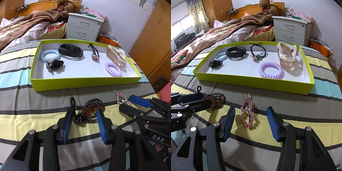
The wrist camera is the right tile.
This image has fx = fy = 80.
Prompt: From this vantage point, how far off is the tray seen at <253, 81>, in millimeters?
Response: about 137 millimeters

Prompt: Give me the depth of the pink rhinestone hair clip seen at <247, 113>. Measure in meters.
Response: about 0.124 meters

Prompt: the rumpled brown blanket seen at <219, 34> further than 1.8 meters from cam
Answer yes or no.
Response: no

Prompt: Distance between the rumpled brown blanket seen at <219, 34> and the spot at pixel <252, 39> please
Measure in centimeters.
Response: about 42.5 centimeters

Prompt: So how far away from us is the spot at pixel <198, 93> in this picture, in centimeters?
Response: about 13.9 centimeters

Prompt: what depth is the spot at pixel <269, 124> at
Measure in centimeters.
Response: about 9.7 centimeters

